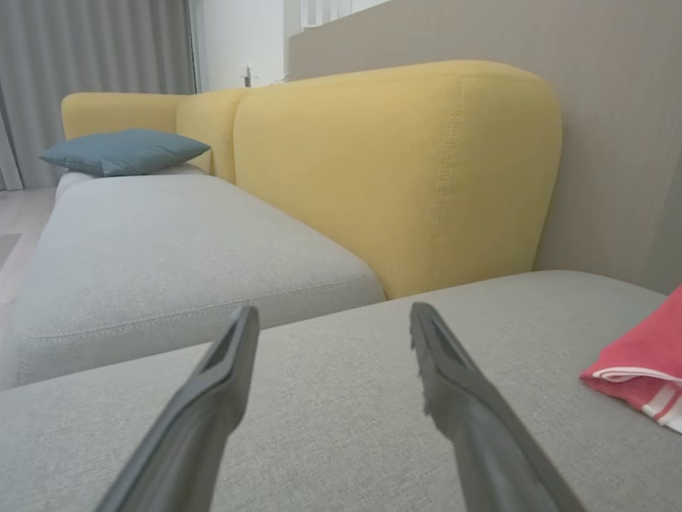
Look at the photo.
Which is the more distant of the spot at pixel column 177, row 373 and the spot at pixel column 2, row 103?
the spot at pixel column 2, row 103
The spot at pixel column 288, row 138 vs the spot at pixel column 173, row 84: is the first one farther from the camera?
no
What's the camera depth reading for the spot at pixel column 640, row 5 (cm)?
roughly 61.1 cm
